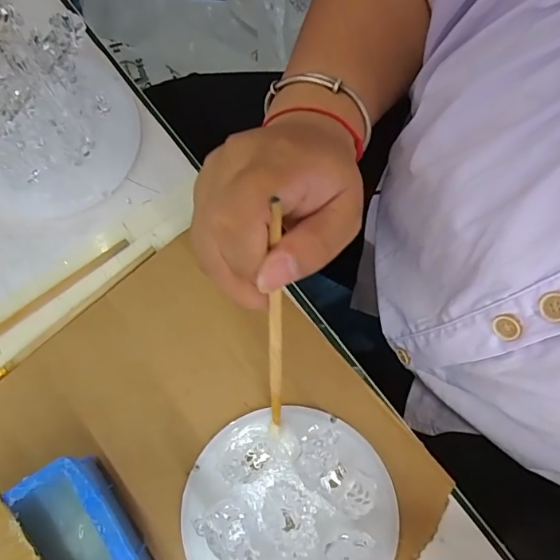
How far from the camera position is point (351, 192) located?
7.94 inches

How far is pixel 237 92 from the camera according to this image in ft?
1.494

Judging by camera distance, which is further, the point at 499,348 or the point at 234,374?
the point at 234,374

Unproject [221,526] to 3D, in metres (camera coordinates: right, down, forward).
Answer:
(-0.035, 0.147, 0.261)

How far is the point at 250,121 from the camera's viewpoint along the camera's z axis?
0.485 metres

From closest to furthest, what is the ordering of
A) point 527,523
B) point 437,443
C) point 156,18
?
1. point 527,523
2. point 437,443
3. point 156,18

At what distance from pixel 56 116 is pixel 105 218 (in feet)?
0.234

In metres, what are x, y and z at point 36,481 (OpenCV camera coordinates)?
(-0.129, 0.107, 0.227)

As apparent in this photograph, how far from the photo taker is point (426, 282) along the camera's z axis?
0.912 feet

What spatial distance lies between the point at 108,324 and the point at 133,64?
59.9cm

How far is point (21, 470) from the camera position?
10.60 inches

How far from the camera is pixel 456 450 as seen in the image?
39.6cm

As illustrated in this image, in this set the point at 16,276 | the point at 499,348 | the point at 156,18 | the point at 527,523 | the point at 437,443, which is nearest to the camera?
the point at 499,348

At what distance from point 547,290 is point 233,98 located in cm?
35.0

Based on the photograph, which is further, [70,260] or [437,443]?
[437,443]

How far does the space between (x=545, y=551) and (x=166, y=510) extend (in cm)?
29.0

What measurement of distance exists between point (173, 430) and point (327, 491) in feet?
0.343

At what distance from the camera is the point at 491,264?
0.221m

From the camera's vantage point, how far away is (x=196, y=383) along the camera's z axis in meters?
0.298

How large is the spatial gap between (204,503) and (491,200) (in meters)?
0.228

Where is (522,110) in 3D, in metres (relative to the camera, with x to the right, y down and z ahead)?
(0.100, -0.070, 0.202)

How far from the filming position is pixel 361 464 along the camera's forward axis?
27.9cm

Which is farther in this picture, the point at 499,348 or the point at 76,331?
the point at 76,331
